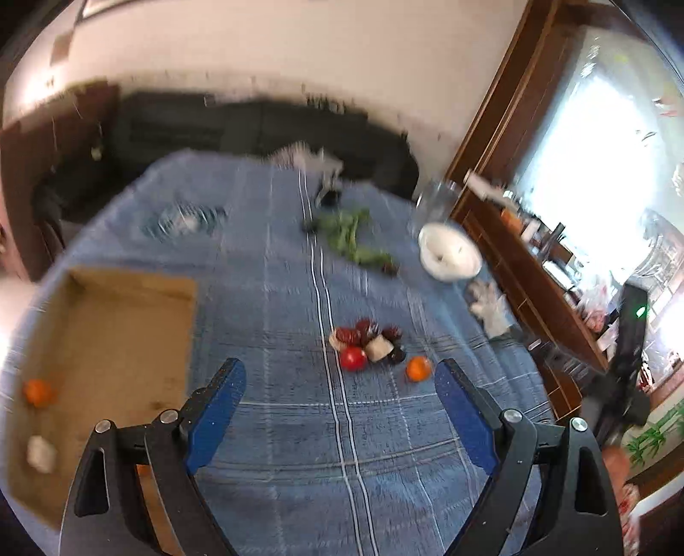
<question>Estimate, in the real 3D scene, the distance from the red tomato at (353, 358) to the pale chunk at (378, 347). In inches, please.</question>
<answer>I get 1.5 in.</answer>
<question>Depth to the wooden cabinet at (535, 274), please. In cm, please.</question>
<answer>Depth: 67.8 cm.</answer>
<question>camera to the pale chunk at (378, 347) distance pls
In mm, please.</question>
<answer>Looks like 308 mm.</answer>
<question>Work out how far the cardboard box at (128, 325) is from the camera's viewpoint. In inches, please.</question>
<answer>8.9 in or so.</answer>
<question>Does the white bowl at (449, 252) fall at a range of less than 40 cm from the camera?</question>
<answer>nope</answer>
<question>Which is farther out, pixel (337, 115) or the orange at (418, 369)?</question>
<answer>I think pixel (337, 115).</answer>
